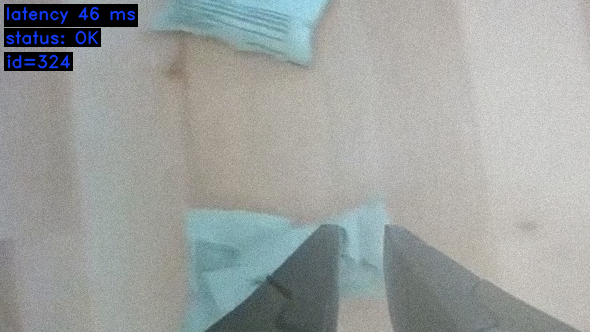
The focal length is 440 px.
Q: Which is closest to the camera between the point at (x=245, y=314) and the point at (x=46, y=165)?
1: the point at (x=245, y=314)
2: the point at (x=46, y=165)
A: 1
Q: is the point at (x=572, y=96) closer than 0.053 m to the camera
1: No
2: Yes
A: 1
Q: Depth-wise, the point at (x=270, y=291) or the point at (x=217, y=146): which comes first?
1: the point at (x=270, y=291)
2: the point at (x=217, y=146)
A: 1
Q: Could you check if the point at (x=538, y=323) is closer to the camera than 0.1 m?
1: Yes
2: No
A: 1
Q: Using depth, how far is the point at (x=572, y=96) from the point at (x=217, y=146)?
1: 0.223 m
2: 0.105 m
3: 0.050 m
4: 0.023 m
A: 2
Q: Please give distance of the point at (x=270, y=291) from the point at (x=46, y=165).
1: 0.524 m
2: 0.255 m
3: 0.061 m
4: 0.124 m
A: 4
